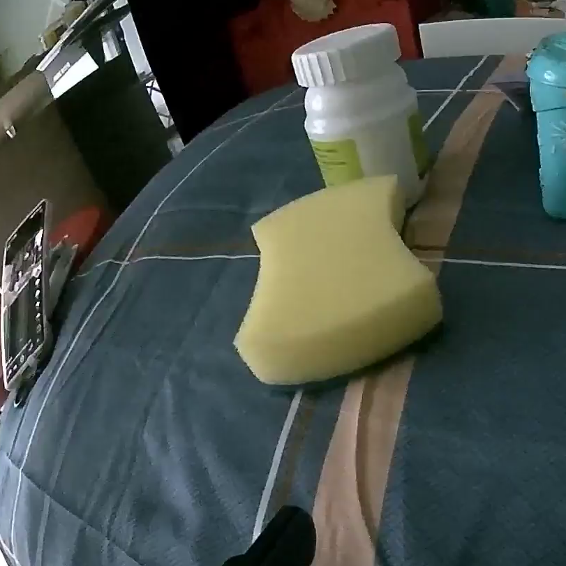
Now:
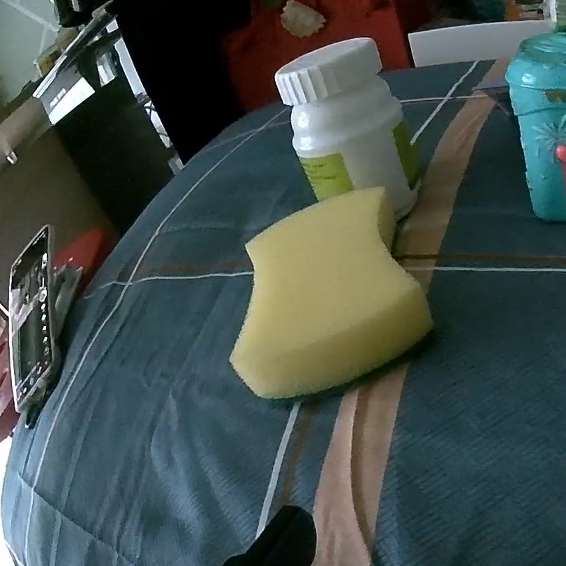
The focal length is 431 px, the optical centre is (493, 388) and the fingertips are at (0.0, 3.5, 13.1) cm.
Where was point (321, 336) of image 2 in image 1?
[334, 326]
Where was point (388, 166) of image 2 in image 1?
[400, 155]
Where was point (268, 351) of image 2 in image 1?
[274, 336]
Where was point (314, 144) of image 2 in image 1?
[327, 128]
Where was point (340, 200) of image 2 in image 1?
[352, 186]
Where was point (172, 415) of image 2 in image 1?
[168, 400]
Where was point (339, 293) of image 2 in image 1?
[350, 280]
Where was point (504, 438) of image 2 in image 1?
[512, 434]
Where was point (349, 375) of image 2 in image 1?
[355, 365]
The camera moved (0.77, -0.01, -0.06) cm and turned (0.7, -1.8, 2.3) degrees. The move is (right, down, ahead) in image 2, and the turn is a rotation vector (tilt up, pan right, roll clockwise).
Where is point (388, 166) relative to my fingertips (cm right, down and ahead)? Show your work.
In image 1: (400, 155)
Lens distortion: large, but it has little effect on this depth
Corrected for the turn = (400, 155) rotated by (-0.7, 1.8, -2.3) degrees = (406, 167)
Parallax in x = 406 - 388 = 18 px
Pixels from centre = 406 - 493 = -87 px
Depth = (focal length * move right - pixels from centre * move ahead) / parallax = (431 * 0.77 - (-87) * (-0.06)) / 18 = (331.87 - 5.22) / 18 = 326.65 / 18 = 18.1 cm
Right of the camera: about -5.0 cm
Down from the camera: about -10.5 cm
From the fingertips = (right, down, depth) - fingertips = (-5.0, -10.5, 18.1) - (0.0, 3.5, 13.1) = (-5.0, -14.0, 5.0) cm
Between the fingers? no
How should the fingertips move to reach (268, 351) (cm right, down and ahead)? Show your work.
In image 1: (274, 336)
Lens distortion: too large to triangulate
Depth: about 13.6 cm
Right of the camera: about -7.9 cm
Down from the camera: about -1.3 cm
From the fingertips = (right, down, depth) - fingertips = (-7.9, -1.3, 13.6) - (0.0, 3.5, 13.1) = (-7.9, -4.8, 0.5) cm
Between the fingers? no
